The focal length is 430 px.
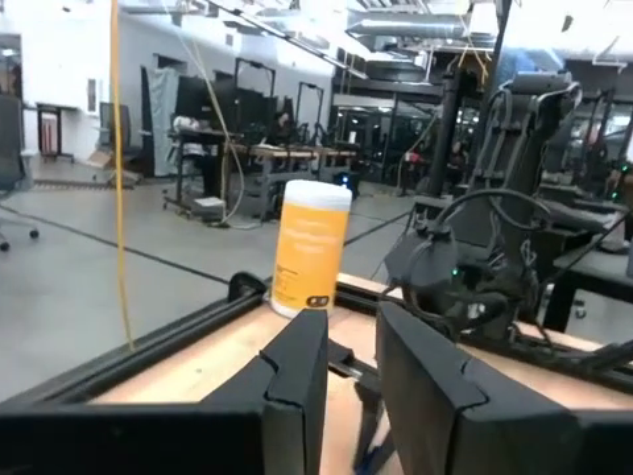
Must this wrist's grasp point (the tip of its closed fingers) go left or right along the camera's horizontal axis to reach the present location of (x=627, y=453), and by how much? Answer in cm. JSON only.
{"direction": "right", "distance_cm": 1.8}

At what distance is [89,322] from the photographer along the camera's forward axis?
2.29 metres

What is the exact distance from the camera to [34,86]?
593.4 cm

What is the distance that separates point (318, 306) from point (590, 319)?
2.98 metres

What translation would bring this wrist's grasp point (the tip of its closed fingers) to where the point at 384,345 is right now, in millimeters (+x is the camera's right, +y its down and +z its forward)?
(6, 4, -15)

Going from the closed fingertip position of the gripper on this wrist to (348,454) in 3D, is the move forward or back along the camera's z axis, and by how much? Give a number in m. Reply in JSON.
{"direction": "forward", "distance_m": 0.304}

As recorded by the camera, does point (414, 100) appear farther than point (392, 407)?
Yes

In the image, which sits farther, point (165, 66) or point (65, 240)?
point (165, 66)

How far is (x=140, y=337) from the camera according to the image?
2.21 m

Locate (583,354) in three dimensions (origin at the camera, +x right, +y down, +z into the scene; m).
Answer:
(0.398, 0.174, 0.636)

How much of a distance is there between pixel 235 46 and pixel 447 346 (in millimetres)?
6387

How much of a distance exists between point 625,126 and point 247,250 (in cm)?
471.6

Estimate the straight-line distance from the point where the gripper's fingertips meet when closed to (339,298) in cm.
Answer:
66.8

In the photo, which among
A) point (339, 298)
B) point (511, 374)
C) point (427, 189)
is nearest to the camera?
point (511, 374)

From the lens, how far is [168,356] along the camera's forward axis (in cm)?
53.0

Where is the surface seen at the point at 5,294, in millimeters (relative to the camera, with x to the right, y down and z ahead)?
(-1813, 335, 2440)

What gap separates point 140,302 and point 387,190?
4041 millimetres

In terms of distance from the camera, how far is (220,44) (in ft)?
19.02

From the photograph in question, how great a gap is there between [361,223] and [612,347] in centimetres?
435.5

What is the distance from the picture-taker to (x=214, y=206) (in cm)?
462.4

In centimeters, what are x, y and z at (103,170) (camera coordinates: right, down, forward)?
(-297.2, -92.8, 589.8)

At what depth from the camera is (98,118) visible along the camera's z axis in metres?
6.02

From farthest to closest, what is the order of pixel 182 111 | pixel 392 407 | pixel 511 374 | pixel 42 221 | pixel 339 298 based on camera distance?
pixel 182 111 → pixel 42 221 → pixel 339 298 → pixel 511 374 → pixel 392 407

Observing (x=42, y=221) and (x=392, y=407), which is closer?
(x=392, y=407)

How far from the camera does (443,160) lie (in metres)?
1.33

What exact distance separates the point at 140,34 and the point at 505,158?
21.525 feet

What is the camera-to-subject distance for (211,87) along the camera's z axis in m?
4.64
